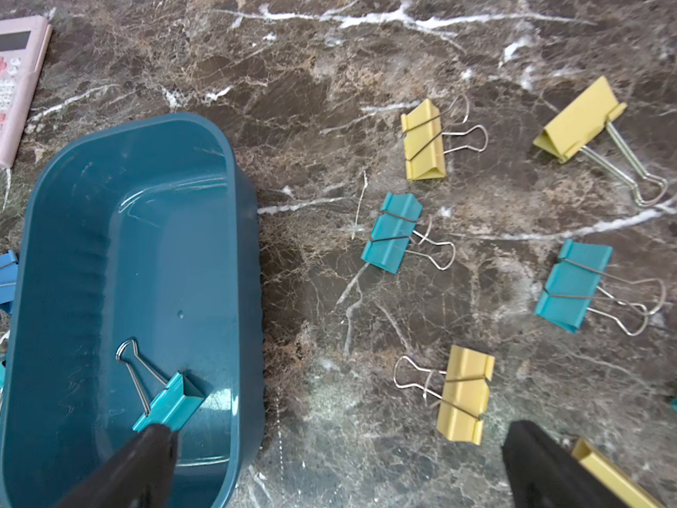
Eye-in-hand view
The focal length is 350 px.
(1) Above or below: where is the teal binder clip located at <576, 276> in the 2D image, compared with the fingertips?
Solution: Above.
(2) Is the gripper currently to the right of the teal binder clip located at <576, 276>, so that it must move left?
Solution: No.
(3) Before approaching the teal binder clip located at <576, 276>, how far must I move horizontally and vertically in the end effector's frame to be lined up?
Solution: 14.8 cm right, then 2.3 cm down.
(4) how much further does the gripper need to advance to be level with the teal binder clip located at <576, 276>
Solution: 12.2 cm.
